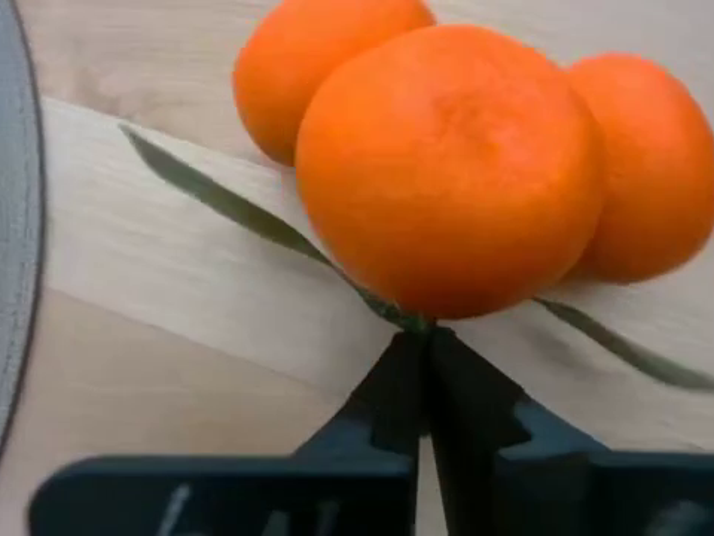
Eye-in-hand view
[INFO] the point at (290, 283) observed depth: 11.8 centimeters
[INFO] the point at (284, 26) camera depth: 9.3 centimeters
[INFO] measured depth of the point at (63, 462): 11.2 centimeters
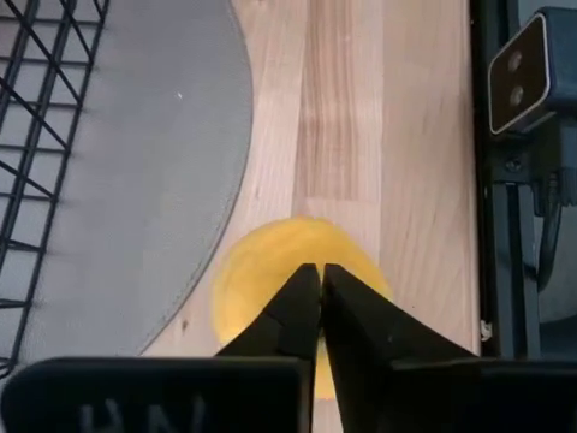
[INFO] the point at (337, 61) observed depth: 22.9 centimeters
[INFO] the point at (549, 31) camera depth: 16.1 centimeters
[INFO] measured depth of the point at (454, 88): 22.3 centimeters
